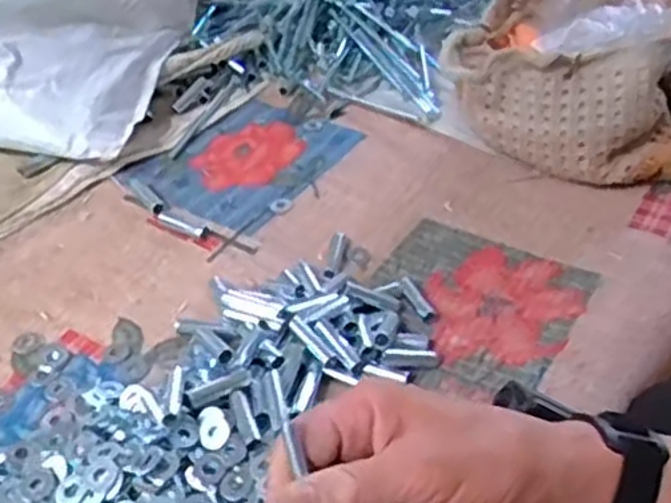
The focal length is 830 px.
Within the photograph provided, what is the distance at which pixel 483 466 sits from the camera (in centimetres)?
32.2

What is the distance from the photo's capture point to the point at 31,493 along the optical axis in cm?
48.5

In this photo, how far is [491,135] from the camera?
73.2 cm

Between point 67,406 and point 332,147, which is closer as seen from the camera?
point 67,406

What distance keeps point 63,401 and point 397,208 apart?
0.302 meters

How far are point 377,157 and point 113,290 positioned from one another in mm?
264

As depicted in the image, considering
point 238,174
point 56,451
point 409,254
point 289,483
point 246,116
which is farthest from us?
point 246,116

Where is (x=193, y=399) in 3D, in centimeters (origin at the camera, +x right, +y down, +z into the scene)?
(-8.7, 9.1, 52.5)

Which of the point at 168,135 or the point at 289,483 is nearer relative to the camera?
the point at 289,483

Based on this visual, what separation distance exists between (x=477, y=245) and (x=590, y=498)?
32.9 cm

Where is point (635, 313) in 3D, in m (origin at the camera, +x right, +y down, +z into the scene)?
(0.223, 0.046, 0.604)

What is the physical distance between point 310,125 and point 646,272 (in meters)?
0.346

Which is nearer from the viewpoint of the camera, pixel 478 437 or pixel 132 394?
pixel 478 437

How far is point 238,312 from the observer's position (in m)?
0.587

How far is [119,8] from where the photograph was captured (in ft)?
2.618

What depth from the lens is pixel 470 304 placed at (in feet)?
2.006

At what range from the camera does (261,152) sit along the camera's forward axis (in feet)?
2.521

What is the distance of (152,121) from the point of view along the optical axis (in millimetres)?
789

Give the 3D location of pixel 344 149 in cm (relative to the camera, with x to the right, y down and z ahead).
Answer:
(0.8, -9.4, 76.1)

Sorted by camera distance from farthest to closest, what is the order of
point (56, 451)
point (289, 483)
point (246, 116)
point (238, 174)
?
point (246, 116) > point (238, 174) > point (56, 451) > point (289, 483)

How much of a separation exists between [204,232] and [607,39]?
0.365 m

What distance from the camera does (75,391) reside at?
21.77 inches

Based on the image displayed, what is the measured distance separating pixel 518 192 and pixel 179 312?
30.5 cm
